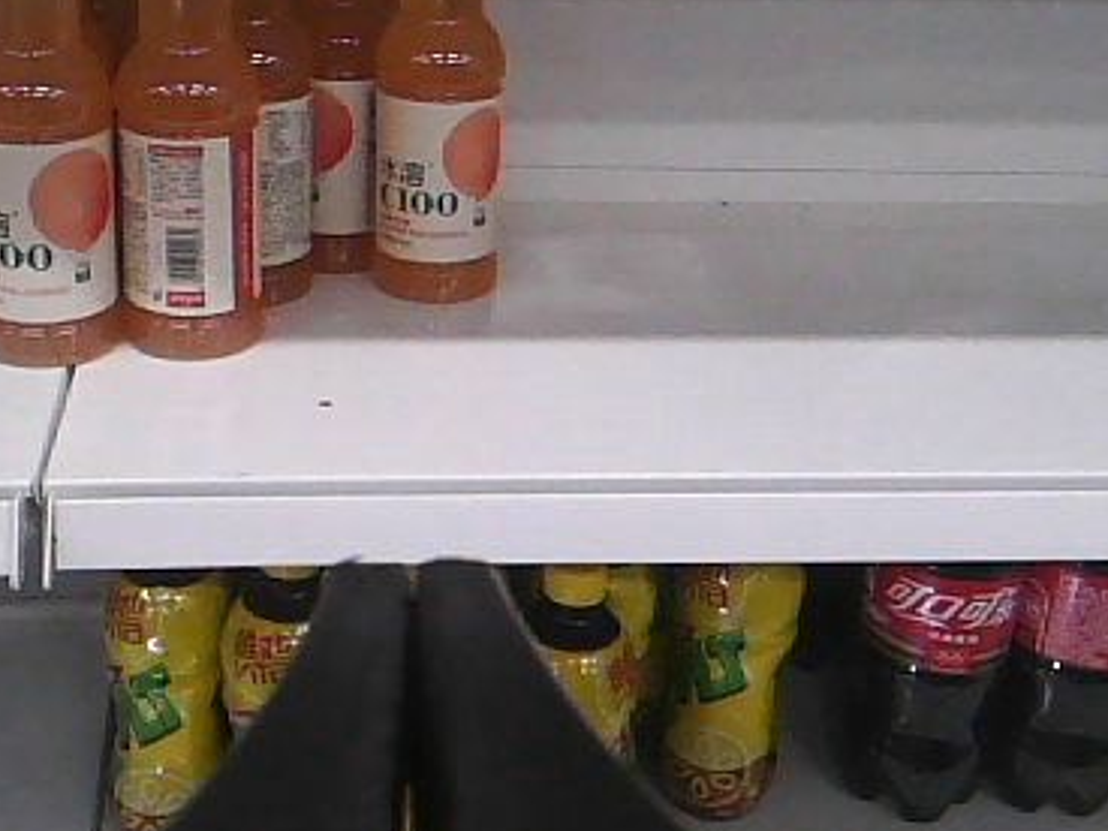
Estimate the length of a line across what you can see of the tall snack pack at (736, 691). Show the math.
Actual span ≈ 5.6 cm
Opposite edges: (669, 686), (774, 694)
Apparent span = √((774 − 669)² + (694 − 686)²) = 105 px
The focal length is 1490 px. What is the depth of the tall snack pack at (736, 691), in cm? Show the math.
Depth = focal length × actual span ÷ apparent span = 1490 × 5.6 ÷ 105 = 79.5 cm
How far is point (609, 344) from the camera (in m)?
0.708
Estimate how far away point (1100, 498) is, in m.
0.600
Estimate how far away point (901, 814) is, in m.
0.838
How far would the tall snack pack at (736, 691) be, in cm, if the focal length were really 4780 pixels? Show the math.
Depth = focal length × actual span ÷ apparent span = 4780 × 5.6 ÷ 105 = 254.9 cm
